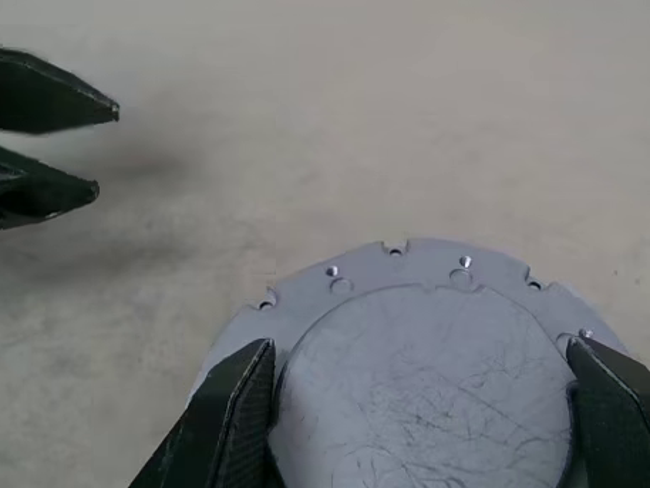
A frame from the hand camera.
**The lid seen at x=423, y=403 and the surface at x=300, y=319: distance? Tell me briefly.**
Around 3.0 centimeters.

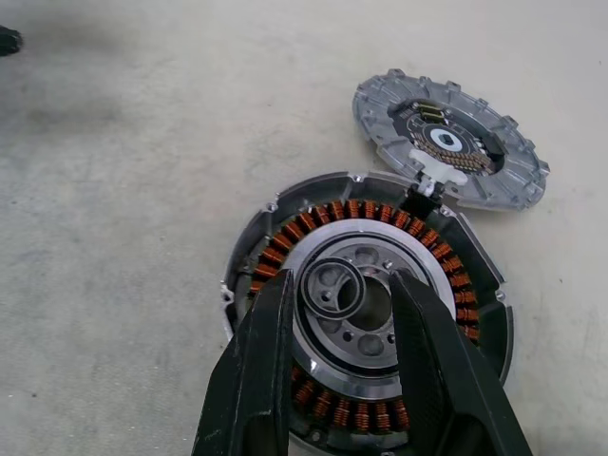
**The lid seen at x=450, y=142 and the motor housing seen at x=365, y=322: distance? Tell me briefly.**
Around 8.3 centimeters.

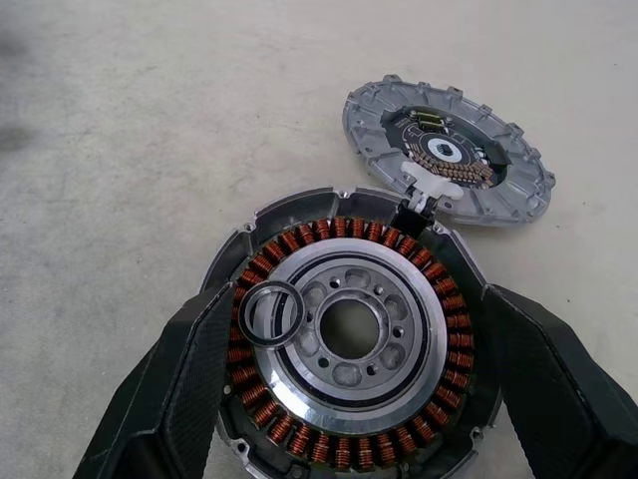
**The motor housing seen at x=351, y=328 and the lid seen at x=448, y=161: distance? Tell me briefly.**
Around 7.3 centimeters.

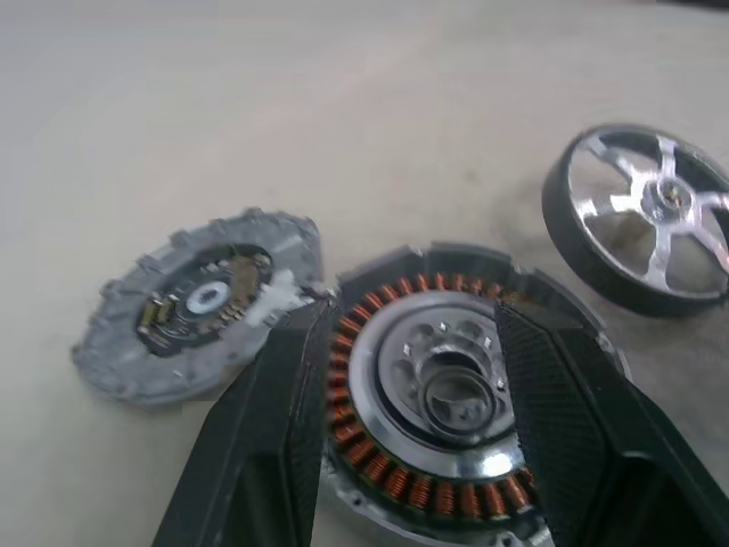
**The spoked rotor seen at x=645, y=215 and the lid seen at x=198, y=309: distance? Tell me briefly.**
Around 15.4 centimeters.

